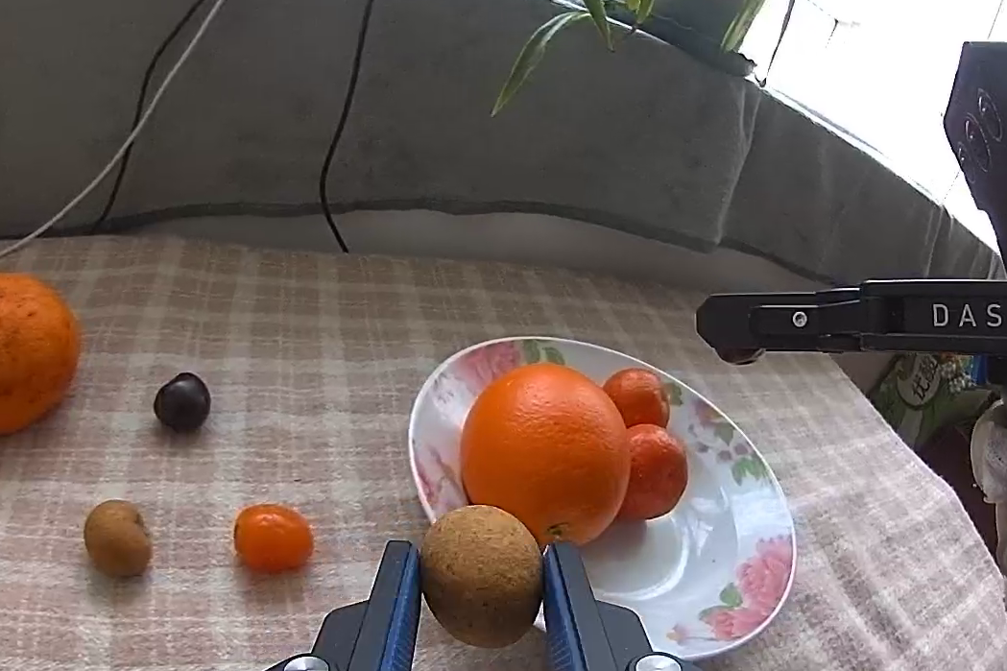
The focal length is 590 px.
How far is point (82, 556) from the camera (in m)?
0.17
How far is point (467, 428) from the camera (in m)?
0.22
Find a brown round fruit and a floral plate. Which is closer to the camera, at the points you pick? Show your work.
Brown round fruit: at (480, 559), depth ≈ 10.8 cm
Floral plate: at (704, 572), depth ≈ 23.5 cm
Compare the depths: 10.8 < 23.5
Closer: brown round fruit
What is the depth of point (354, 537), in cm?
21.9
